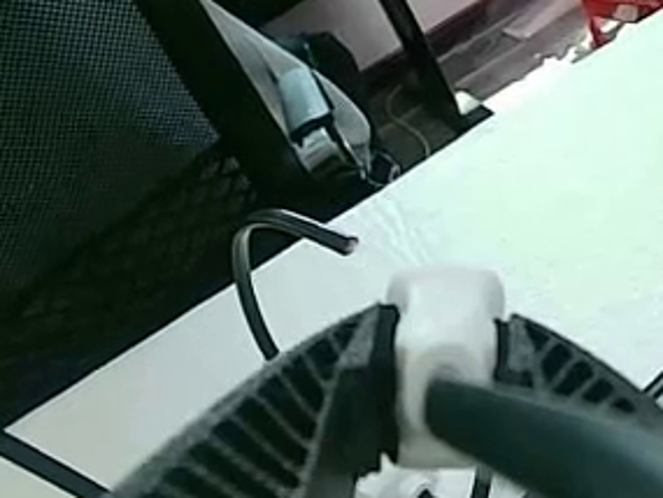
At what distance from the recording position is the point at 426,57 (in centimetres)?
204.6

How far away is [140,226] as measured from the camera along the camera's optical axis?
32.17 inches

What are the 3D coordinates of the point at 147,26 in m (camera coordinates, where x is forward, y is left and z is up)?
(0.742, 0.125, 0.153)

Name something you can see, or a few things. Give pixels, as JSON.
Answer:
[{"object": "plug", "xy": [447, 296]}]

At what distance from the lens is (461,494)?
34.8cm

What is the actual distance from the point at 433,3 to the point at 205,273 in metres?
1.522

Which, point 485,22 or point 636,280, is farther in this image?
point 485,22

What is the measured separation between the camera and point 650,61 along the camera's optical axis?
49.8cm

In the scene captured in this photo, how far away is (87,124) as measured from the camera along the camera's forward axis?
0.768 meters

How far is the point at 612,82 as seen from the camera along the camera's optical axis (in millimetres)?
502

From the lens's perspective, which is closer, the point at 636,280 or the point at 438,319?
the point at 438,319

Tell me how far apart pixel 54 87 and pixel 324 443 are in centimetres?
67.6

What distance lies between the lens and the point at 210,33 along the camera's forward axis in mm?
755

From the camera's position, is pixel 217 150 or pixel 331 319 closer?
pixel 331 319

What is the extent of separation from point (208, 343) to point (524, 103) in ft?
0.639

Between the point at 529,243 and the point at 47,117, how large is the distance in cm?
43.1

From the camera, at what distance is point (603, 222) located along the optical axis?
1.388 ft

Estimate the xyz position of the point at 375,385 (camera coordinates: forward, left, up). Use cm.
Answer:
(12.4, -0.5, -1.6)
